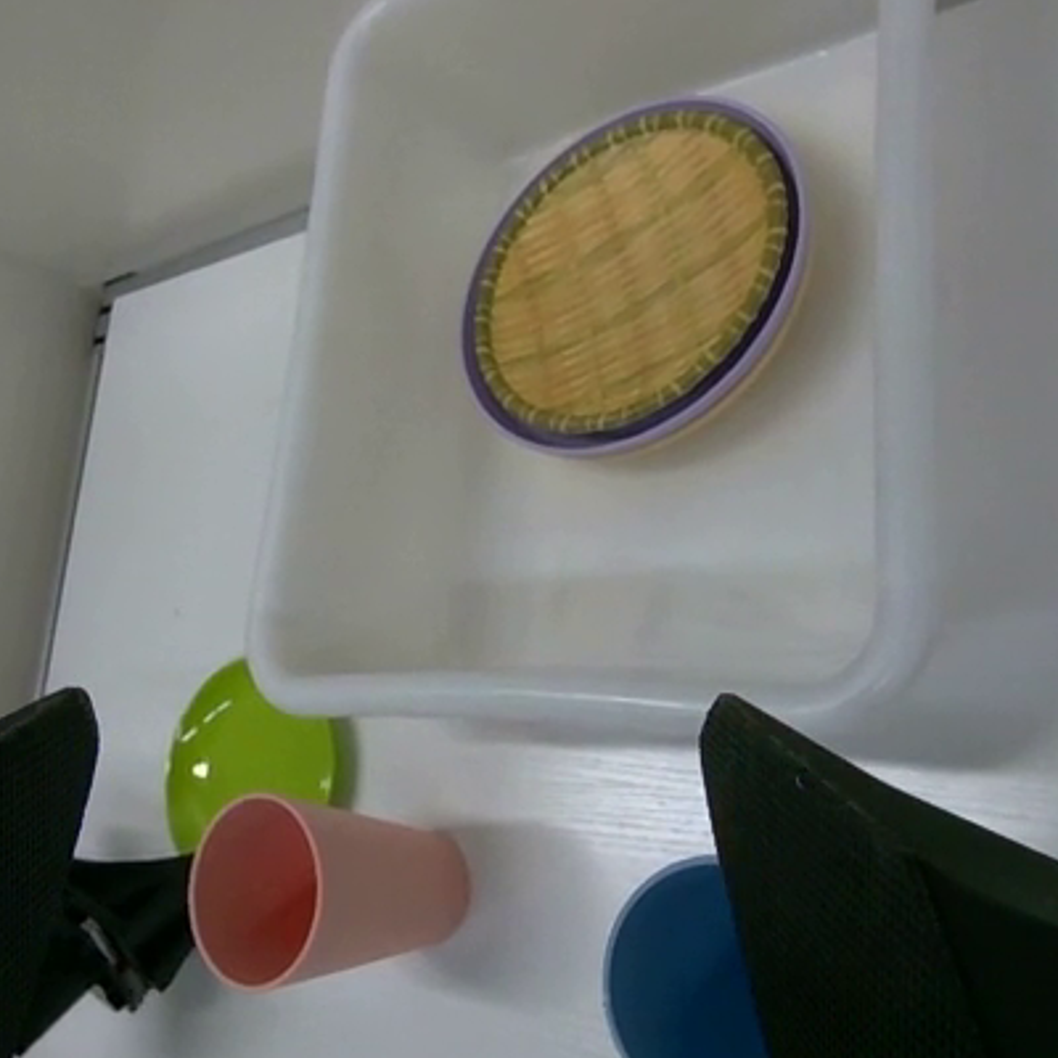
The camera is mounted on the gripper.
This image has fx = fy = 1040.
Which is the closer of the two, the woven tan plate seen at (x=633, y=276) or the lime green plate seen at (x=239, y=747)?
the woven tan plate
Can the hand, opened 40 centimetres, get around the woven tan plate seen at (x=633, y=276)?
yep
